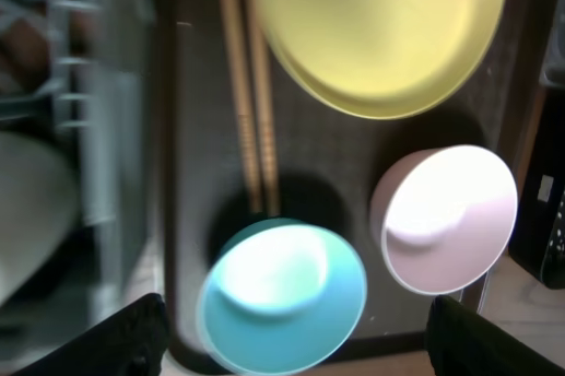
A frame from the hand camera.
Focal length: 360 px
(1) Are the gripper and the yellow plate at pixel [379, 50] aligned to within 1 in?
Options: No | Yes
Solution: No
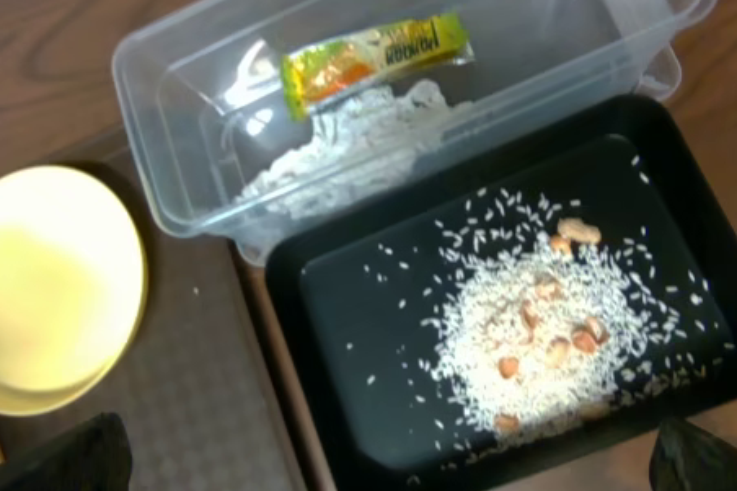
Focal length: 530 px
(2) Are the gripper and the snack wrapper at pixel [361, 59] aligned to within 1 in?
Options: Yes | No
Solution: No
